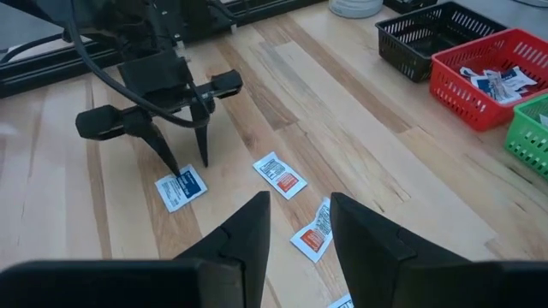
Which of the two, the spot at [247, 48] or the spot at [492, 287], is further from the camera?
The spot at [247, 48].
Length of the straight line joining the spot at [235, 236] and the spot at [492, 287]? In cm, please.
5.0 centimeters.
How much is the distance from the spot at [394, 243] to the spot at [70, 82]? In cm, please.
57.8 centimeters.
